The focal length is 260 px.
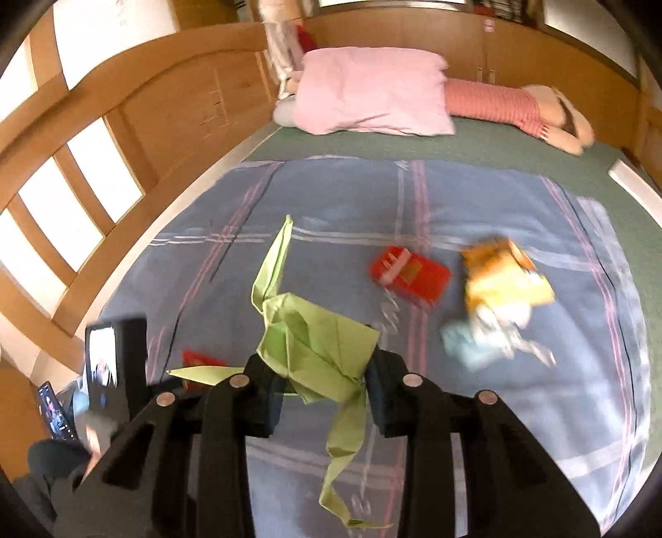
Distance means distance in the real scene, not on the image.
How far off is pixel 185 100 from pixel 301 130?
1.323 feet

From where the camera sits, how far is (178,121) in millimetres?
493

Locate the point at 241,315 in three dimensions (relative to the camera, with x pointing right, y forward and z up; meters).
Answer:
(-0.117, 0.326, -0.064)

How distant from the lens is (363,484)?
0.572 feet

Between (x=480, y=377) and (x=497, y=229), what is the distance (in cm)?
24.4

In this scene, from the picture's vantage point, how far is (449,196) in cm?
41.4

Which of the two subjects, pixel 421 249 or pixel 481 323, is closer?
pixel 481 323

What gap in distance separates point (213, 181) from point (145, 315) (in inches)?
17.61

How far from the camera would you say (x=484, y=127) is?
0.632m

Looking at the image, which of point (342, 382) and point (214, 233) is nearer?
point (342, 382)

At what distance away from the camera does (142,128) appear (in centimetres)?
40.2

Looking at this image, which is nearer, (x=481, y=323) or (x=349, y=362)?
(x=349, y=362)

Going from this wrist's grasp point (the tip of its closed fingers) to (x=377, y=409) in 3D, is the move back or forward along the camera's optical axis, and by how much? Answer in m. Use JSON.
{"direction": "back", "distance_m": 0.056}

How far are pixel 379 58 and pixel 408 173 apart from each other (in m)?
0.557

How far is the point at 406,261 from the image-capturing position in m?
0.313

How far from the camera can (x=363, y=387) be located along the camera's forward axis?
0.093 meters

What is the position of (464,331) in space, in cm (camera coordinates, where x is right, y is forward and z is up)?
(13.5, 22.3, -6.3)

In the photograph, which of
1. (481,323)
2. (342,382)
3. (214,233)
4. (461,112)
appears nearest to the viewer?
(342,382)

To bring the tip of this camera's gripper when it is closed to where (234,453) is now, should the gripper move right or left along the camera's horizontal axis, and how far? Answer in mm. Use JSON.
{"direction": "left", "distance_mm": 23}

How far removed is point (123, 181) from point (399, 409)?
0.630 metres

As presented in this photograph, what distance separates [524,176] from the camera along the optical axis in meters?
0.432

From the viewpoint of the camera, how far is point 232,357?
0.287 m

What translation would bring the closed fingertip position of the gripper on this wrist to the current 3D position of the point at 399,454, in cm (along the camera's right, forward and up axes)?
(6.7, 6.0, -14.1)

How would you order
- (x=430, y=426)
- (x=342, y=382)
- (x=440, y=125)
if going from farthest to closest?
(x=440, y=125) → (x=342, y=382) → (x=430, y=426)

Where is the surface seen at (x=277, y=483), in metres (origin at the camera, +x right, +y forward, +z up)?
(-0.050, 0.184, -0.216)

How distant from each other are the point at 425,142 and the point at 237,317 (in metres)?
0.607

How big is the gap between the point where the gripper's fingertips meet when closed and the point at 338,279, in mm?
212
